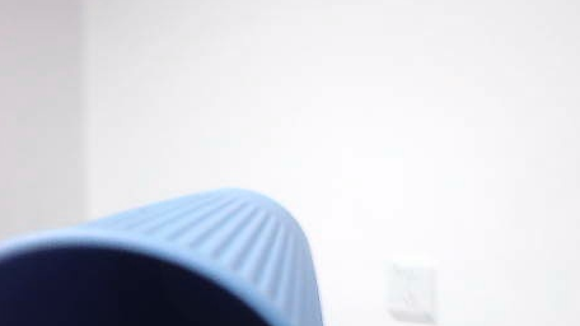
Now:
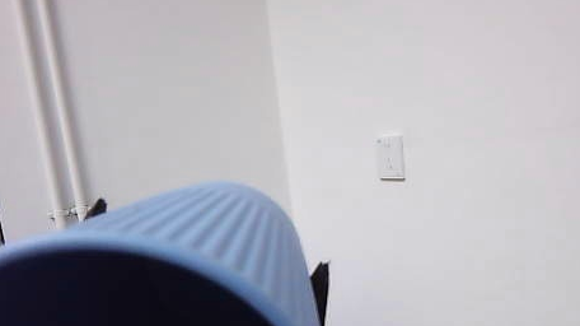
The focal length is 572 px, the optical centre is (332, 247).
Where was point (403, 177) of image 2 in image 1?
hidden
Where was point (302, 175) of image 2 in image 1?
hidden
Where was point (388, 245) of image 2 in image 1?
out of view
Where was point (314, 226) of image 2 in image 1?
hidden
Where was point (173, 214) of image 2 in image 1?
moved
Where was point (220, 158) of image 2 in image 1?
hidden
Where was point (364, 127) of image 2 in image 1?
hidden
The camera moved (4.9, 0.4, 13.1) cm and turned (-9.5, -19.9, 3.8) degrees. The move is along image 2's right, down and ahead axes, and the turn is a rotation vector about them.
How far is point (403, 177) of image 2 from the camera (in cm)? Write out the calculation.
Match in image 1: hidden, so can't triangulate
Estimated depth ~ 105.2 cm
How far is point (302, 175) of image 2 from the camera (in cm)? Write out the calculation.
Match in image 1: hidden, so can't triangulate
Estimated depth ~ 131.6 cm
